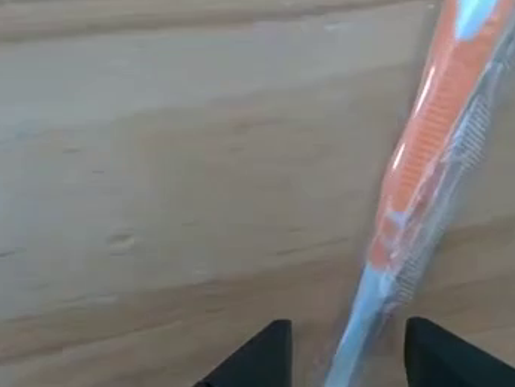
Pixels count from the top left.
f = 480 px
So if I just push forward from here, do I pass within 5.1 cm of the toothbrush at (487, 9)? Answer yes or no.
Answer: No.
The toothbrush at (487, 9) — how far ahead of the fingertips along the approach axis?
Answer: 1.6 cm.
